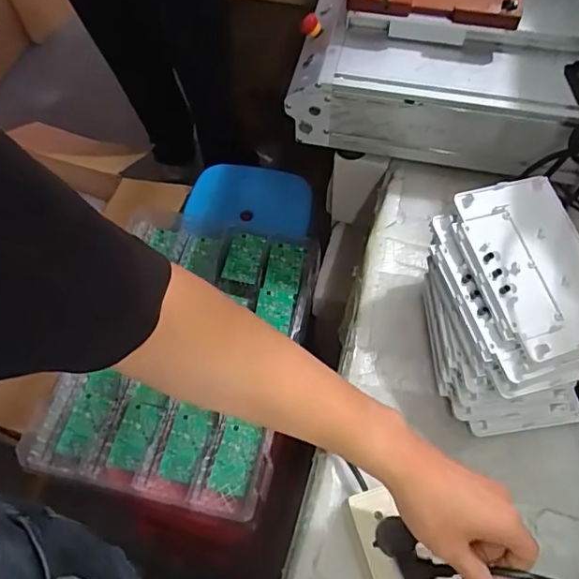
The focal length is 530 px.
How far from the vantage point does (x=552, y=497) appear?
1.840 ft

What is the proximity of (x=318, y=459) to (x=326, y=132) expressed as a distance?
1.396ft

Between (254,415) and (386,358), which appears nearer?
(254,415)

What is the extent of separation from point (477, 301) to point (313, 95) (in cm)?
33.4

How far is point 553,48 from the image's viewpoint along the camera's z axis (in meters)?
0.654

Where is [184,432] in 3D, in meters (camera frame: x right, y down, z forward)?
(-0.163, 0.220, 0.836)

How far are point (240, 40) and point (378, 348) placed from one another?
36.51 inches

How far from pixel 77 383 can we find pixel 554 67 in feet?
2.717

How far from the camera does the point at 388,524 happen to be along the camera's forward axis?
524mm

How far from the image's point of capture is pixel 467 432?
58.7 centimetres

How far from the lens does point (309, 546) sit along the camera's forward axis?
55.4cm

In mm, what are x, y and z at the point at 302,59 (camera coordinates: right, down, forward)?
(17, -318, 716)

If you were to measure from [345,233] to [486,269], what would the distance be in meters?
0.458

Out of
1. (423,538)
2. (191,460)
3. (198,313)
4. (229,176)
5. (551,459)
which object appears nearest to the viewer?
(198,313)

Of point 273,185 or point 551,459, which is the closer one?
point 551,459

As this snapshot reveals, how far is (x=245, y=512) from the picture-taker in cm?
76.3

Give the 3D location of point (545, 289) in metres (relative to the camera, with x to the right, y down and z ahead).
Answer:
(0.260, -0.001, 0.535)

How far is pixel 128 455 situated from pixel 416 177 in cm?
59.5

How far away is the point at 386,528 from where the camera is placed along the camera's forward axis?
522mm

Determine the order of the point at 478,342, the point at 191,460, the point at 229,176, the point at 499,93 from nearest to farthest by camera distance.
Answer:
the point at 478,342
the point at 499,93
the point at 191,460
the point at 229,176

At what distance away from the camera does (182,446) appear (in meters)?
0.826

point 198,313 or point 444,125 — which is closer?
point 198,313

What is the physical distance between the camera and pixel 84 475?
79.1cm
